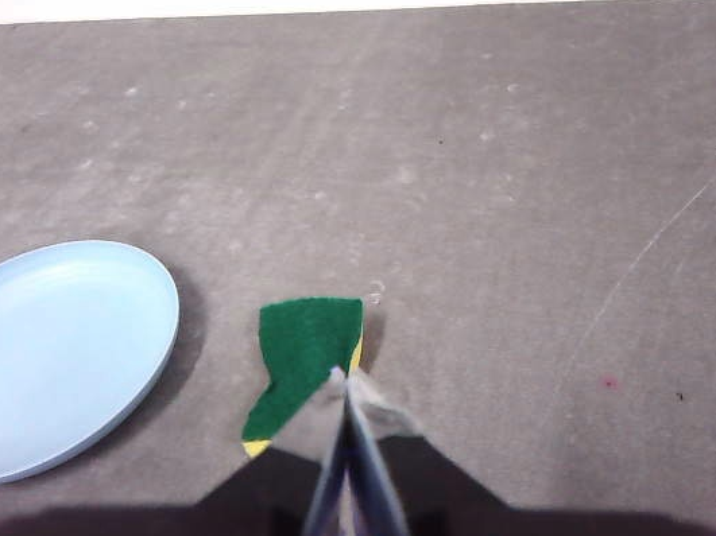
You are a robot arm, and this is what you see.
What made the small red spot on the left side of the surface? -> The red spot is on the right; its cause isn't clear.
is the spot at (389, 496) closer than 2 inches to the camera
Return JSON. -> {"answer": false}
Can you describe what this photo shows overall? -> A scuffed grey-brown surface holds a pale blue plate, partly out of frame on the left, and a green and yellow sponge near the middle. The blurry gripper reaches in from the bottom and covers part of the sponge. The rest of the surface is mostly empty, with some scratches and small marks.
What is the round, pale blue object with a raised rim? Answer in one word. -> Plate
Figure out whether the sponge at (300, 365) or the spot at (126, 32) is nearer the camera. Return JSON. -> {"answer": "sponge at (300, 365)"}
